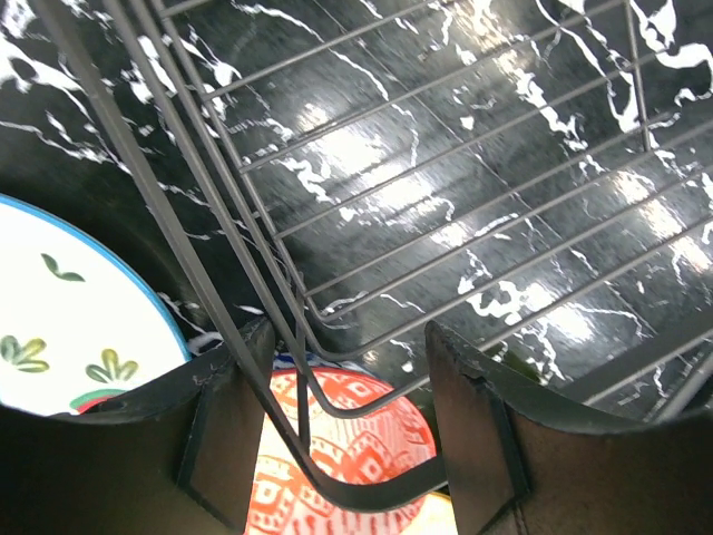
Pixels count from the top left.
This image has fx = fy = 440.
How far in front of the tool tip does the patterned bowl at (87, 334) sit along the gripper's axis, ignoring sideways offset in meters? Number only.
0.020
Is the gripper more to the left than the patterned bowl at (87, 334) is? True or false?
False.
